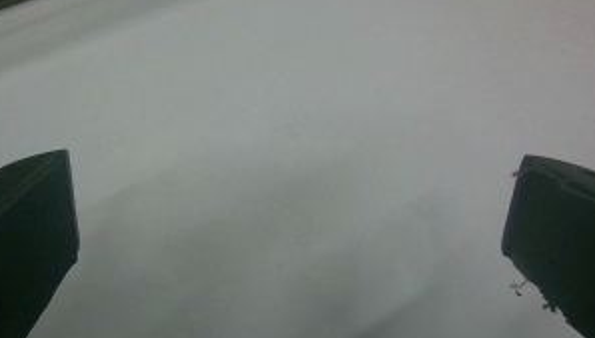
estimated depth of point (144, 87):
16 centimetres.
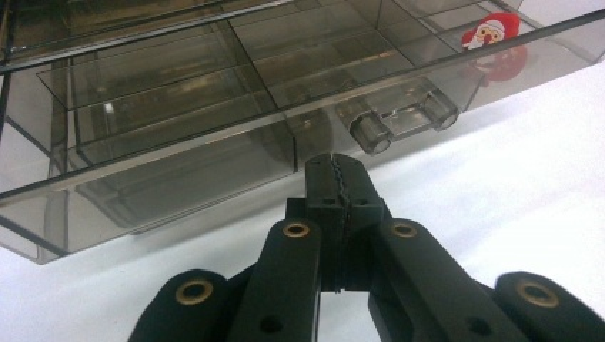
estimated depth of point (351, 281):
8 centimetres.
